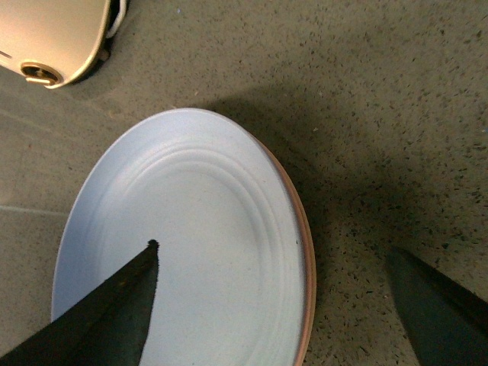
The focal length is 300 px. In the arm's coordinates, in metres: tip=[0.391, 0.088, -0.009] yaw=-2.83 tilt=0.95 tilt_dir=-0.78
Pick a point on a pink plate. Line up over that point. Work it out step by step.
Pink plate: pixel (304, 252)
Spot straight below the gripper: (341, 263)
Error right in the picture ≈ -0.008 m
Error up in the picture ≈ 0.005 m
Picture right, in the arm's axes = (cos(yaw), sin(yaw)) = (cos(-2.83), sin(-2.83)) = (-0.952, -0.307)
Picture up, in the arm's axes = (-sin(yaw), cos(yaw)) = (0.307, -0.952)
Move = error right · picture right + error up · picture up = -0.008 · (-0.952, -0.307) + 0.005 · (0.307, -0.952) = (0.009, -0.002) m
Goal = tip + move = (0.391, 0.088) + (0.009, -0.002) = (0.400, 0.086) m
Length of the move = √(0.009² + (-0.002)²) = 0.009 m
Lined up before moving (within 0.02 m)? 0.009 < 0.02, so yes
